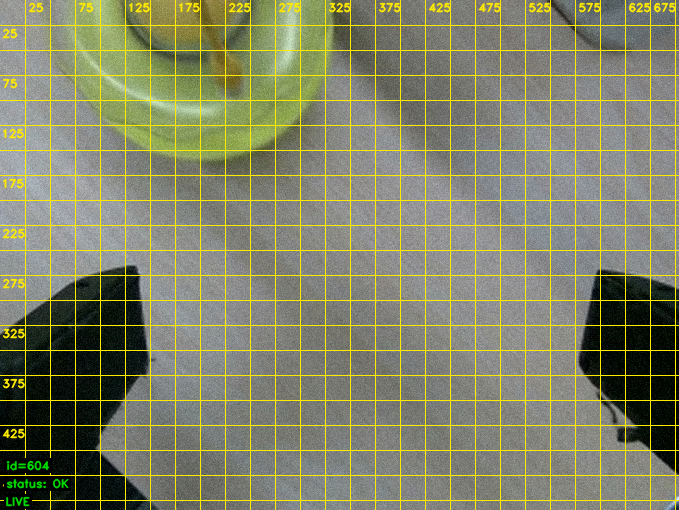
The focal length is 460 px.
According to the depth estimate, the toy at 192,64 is 5.5 inches from the camera.
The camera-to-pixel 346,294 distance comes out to 7.4 inches.
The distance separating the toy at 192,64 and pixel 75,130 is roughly 2.9 inches.
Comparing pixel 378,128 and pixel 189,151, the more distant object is pixel 378,128.
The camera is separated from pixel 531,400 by 7.7 inches.
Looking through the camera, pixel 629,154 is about 7.9 inches away.
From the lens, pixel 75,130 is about 7.1 inches away.
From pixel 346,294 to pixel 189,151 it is 3.2 inches.
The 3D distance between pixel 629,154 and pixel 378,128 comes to 4.3 inches.
